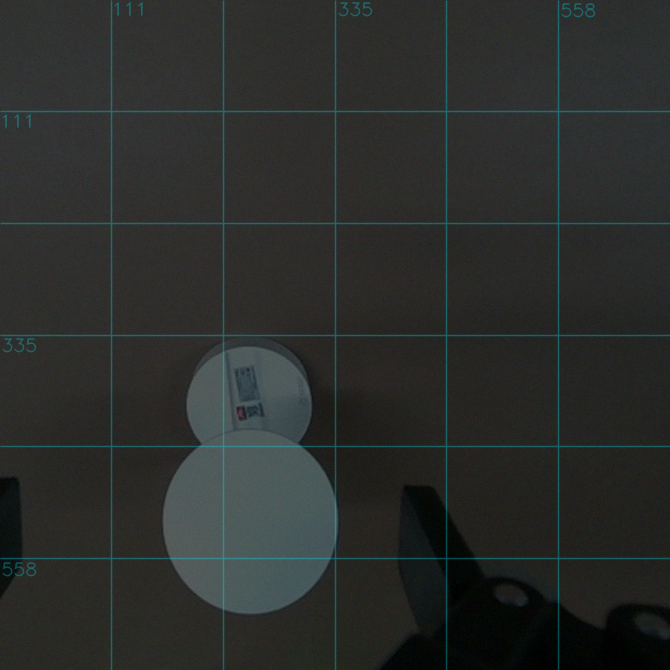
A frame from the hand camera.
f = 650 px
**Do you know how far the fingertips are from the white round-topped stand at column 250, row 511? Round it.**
11 inches

